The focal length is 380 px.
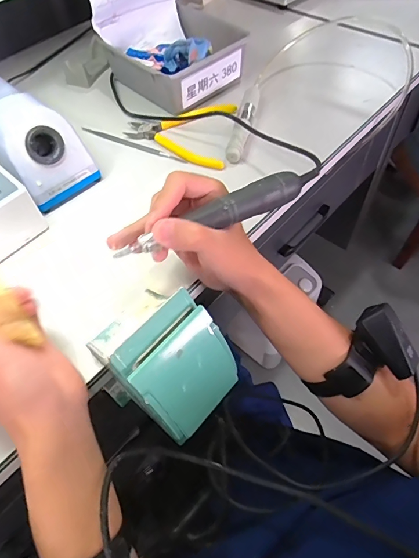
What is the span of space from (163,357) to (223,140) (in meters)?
0.33

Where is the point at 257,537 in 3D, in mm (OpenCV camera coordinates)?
(40, 215, 316)

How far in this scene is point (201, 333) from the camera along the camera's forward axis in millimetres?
282

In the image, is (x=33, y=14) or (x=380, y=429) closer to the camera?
(x=380, y=429)

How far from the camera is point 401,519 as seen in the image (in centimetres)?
24.3

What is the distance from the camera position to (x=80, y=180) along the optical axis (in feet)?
1.45

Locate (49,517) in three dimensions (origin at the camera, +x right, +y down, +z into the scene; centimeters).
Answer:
(-10.9, 16.2, 25.8)

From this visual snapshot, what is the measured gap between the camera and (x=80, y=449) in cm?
27.3

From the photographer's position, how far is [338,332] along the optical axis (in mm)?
375

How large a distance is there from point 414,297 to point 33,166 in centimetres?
130.1

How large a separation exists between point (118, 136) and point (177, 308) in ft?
1.08

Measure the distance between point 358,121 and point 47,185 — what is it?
0.41 m

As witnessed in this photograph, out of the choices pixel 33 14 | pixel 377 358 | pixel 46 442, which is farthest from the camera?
pixel 33 14

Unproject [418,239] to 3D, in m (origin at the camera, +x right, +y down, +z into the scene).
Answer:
(0.829, -0.155, 1.504)

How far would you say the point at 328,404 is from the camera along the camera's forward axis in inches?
16.02

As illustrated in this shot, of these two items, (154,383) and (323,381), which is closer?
(154,383)

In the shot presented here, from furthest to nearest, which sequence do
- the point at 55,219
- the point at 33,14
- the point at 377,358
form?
the point at 33,14, the point at 55,219, the point at 377,358

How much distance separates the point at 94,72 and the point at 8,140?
286 millimetres

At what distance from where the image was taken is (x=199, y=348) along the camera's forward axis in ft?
0.93

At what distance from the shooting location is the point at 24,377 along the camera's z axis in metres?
0.26

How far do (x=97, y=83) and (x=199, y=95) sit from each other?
0.17 metres

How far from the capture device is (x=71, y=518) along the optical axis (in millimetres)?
262
